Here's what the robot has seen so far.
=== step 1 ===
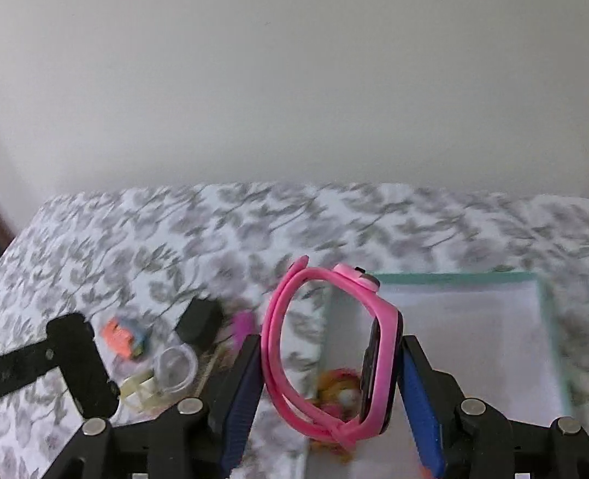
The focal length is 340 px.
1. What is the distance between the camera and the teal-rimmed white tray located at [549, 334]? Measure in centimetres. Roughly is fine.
25 centimetres or so.
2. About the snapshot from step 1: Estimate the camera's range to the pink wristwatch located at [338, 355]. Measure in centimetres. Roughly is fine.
The depth is 31 centimetres.
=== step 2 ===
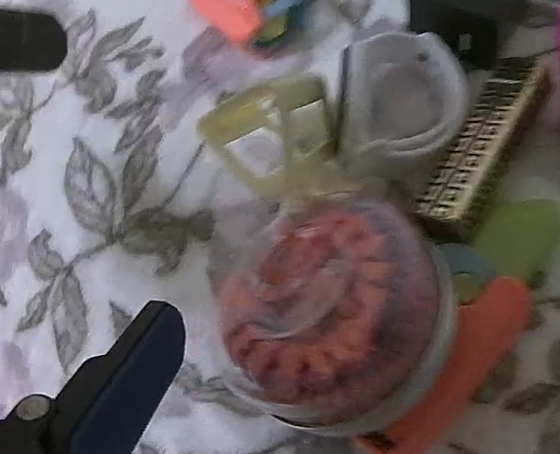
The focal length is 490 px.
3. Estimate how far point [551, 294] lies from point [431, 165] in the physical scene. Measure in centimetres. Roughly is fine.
Best guess: 6 centimetres.
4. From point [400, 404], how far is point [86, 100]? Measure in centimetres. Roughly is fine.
Approximately 20 centimetres.
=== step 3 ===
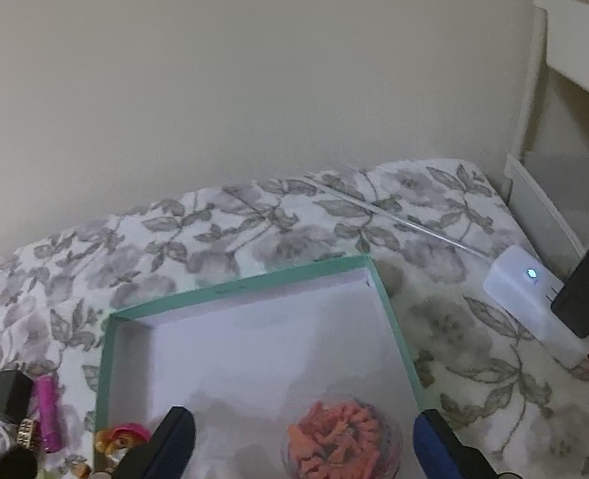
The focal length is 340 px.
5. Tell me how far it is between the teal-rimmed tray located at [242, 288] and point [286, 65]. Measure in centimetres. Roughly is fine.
It comes to 25 centimetres.
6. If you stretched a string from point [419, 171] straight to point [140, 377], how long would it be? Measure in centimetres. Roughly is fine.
About 38 centimetres, straight-line.
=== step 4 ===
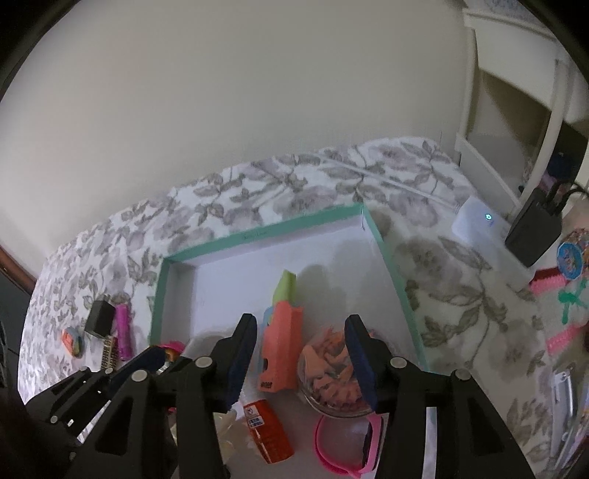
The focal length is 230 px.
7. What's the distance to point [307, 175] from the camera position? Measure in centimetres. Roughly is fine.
Depth: 30 centimetres.
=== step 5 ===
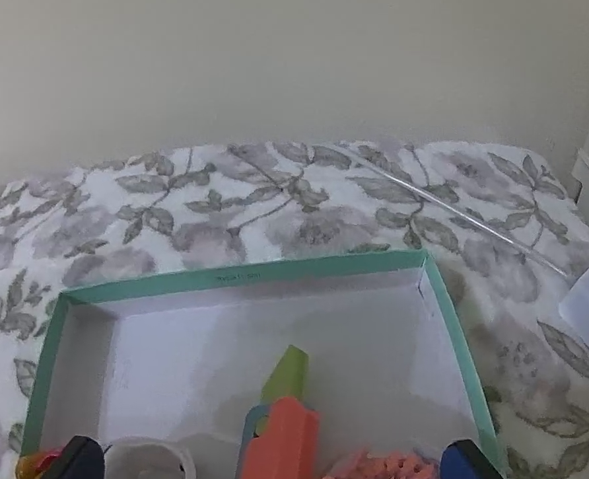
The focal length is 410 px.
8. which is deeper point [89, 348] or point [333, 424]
Point [89, 348] is further.
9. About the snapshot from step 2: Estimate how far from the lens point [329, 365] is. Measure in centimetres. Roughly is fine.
Looks like 12 centimetres.
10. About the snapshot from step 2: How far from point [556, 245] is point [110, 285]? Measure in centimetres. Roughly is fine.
It comes to 17 centimetres.
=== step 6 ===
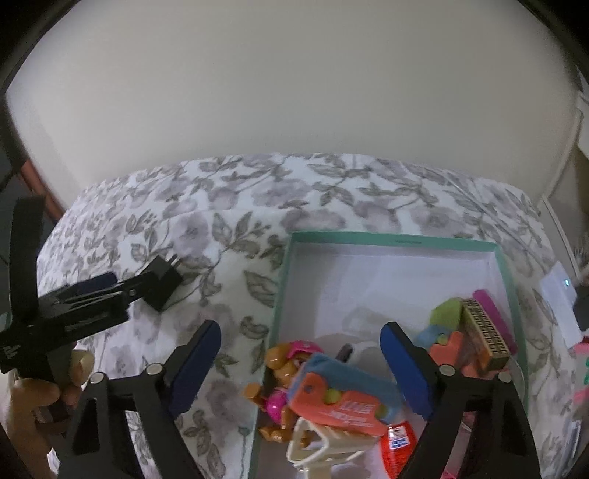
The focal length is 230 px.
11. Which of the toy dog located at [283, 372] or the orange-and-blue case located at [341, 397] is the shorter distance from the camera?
The orange-and-blue case.
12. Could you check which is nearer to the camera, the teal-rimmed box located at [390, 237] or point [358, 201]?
The closer one is the teal-rimmed box located at [390, 237].
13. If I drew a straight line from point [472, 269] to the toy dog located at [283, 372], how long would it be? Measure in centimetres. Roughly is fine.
Around 21 centimetres, point to point.
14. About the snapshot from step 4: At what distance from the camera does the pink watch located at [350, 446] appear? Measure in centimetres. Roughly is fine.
12 centimetres from the camera.
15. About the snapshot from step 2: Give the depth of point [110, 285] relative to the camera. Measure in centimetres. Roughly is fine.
Depth: 19 centimetres.
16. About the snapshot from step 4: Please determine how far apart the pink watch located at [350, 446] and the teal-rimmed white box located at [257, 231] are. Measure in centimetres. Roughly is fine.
Around 21 centimetres.
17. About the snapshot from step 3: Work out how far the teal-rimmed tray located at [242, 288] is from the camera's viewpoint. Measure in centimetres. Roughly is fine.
It's 27 centimetres away.
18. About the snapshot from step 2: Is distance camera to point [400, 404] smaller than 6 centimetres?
nope
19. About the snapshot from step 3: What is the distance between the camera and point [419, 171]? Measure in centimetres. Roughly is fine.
Its depth is about 40 centimetres.
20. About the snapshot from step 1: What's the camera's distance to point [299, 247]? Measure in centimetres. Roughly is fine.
Point [299, 247] sits about 42 centimetres away.
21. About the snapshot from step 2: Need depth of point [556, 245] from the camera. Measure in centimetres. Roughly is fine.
Around 14 centimetres.
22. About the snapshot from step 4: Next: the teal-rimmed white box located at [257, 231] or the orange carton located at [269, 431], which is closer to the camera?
The closer one is the orange carton.
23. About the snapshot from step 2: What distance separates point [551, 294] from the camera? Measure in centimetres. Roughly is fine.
Somewhere near 14 centimetres.
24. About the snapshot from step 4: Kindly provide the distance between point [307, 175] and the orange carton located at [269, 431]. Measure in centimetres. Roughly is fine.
30 centimetres
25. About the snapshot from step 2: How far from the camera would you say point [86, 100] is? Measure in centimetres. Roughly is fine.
It's about 23 centimetres away.
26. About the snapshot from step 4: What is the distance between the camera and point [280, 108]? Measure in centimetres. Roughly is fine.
Depth: 29 centimetres.
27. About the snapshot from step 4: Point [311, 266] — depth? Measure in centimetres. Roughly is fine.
Point [311, 266] sits about 22 centimetres away.
